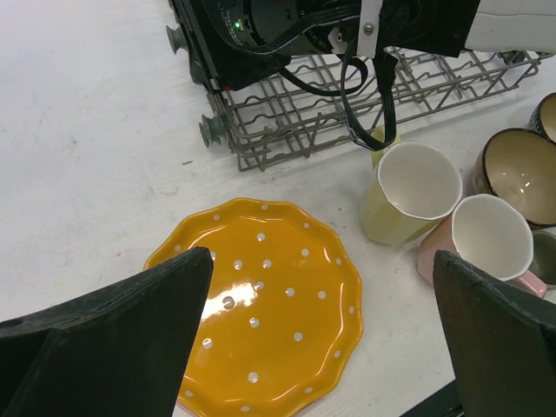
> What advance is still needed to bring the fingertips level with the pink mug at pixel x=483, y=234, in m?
0.139
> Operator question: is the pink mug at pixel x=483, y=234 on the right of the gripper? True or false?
true
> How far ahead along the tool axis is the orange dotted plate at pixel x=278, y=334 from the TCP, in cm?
4.6
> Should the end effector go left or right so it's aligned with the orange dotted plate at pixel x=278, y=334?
left
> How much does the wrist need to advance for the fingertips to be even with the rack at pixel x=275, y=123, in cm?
30.6
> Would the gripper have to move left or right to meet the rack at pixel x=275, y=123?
left
